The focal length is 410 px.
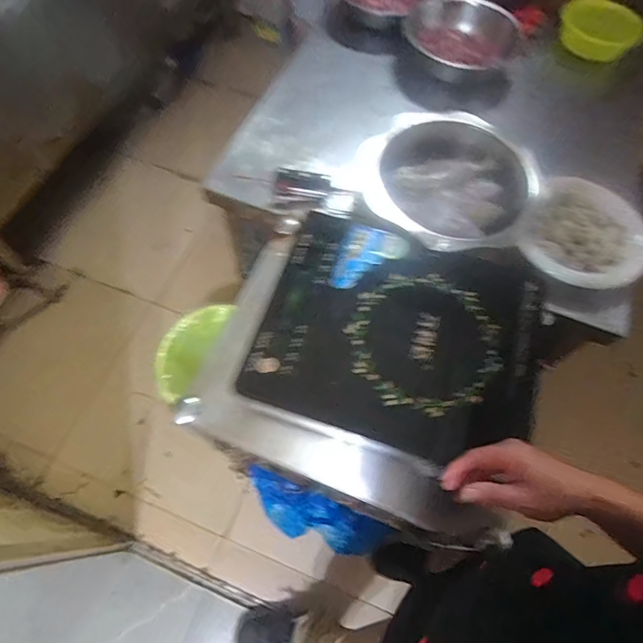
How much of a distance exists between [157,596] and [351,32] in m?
1.505

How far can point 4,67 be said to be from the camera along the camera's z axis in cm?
121.1

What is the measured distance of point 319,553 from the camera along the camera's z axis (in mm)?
1222

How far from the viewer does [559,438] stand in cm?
149.2

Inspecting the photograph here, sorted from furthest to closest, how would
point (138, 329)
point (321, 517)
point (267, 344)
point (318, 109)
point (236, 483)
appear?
1. point (138, 329)
2. point (236, 483)
3. point (321, 517)
4. point (318, 109)
5. point (267, 344)

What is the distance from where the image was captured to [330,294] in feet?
1.967

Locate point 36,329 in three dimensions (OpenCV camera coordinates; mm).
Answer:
(-997, 29, 1446)

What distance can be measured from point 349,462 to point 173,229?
51.33 inches

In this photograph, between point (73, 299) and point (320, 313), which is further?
point (73, 299)

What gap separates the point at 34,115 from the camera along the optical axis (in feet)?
4.273

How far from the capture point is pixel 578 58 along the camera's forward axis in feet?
3.176

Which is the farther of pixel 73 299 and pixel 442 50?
pixel 73 299

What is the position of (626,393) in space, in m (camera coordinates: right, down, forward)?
(1.107, 0.263, 1.502)

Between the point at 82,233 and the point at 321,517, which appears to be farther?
the point at 82,233

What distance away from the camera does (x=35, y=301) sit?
1455 mm

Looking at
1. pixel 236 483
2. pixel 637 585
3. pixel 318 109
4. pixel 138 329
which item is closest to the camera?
pixel 637 585

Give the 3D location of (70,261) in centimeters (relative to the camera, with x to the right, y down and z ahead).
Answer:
(-90.6, -21.8, 149.6)

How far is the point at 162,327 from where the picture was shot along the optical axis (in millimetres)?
1474

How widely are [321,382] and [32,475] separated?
1183mm

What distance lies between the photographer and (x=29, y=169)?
4.430 ft

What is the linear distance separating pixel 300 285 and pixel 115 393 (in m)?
1.090

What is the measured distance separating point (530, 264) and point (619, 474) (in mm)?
1165

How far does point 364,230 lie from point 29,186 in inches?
51.13
